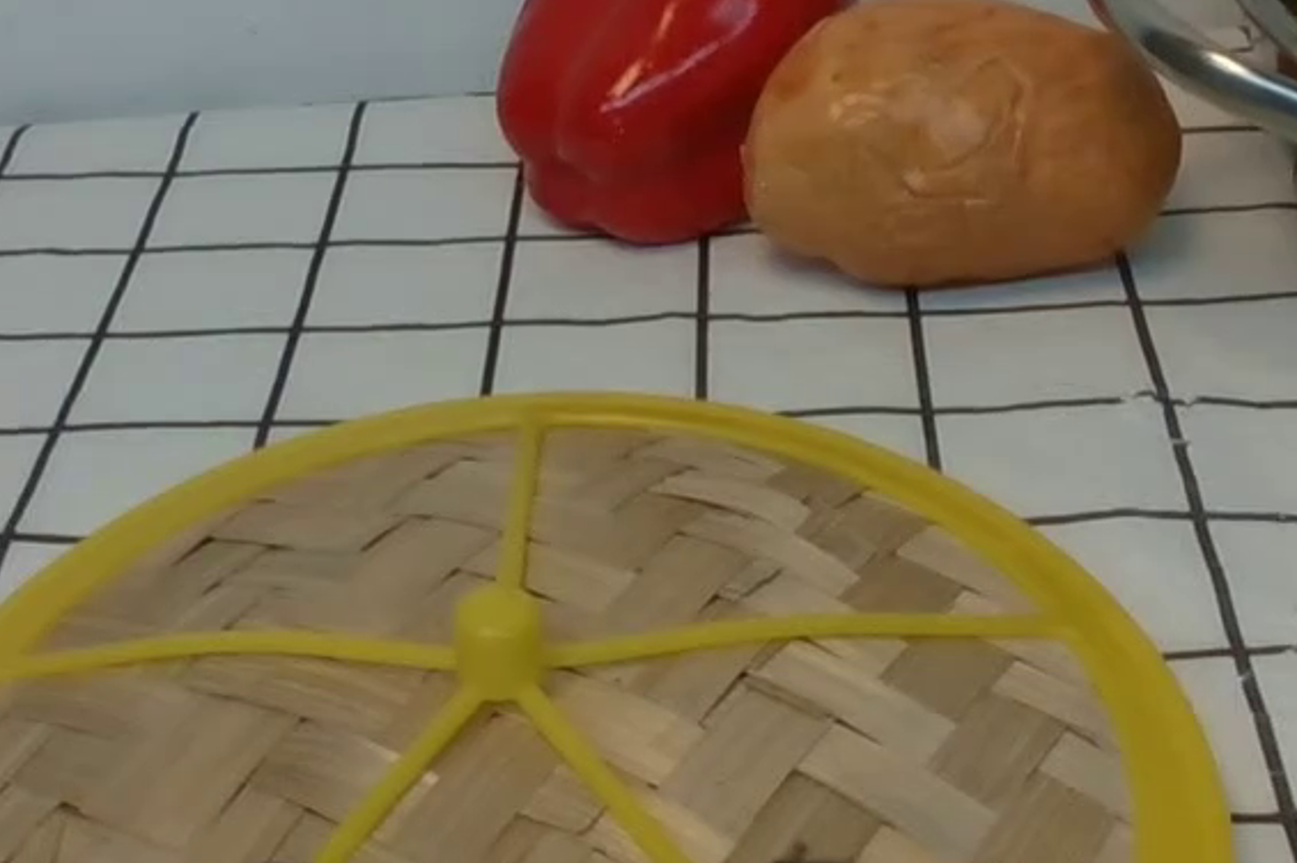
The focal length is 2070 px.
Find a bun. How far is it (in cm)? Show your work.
Position in the image: (956, 131)
Endpoints: (744, 140), (1181, 140)
Span in the image = 1181 - 744 = 437 px
Actual span ≈ 9.1 cm
Distance from the camera = focal length × actual span / span in the image = 2070 × 9.1 / 437 = 43.1 cm
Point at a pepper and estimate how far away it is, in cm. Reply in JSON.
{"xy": [671, 40], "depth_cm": 45.2}
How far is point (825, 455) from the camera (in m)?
0.389
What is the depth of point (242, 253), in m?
0.506
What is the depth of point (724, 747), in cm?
33.0
